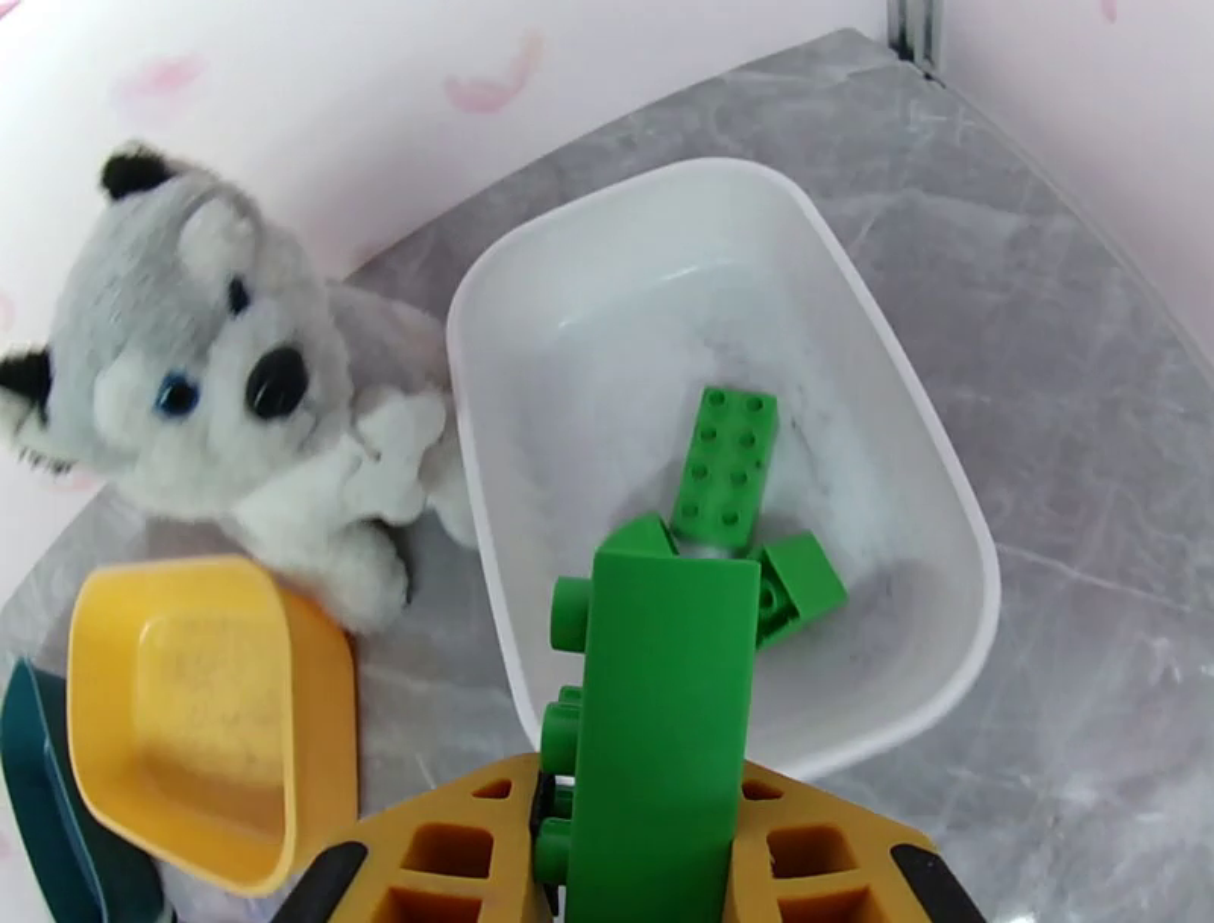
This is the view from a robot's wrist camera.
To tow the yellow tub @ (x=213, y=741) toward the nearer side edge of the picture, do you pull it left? yes
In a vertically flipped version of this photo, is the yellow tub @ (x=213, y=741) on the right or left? left
